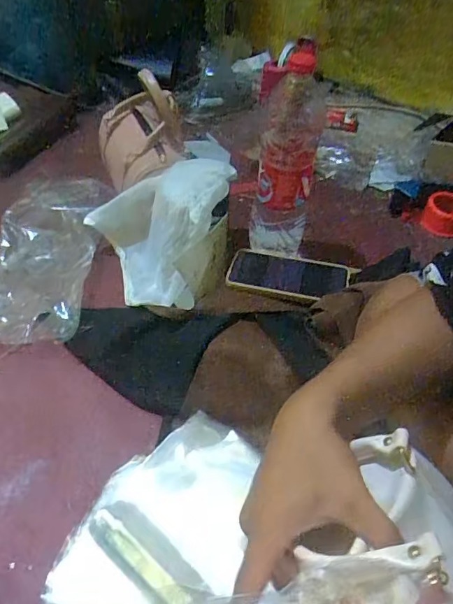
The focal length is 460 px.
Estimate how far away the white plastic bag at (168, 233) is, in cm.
66.2
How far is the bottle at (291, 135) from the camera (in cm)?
66.6
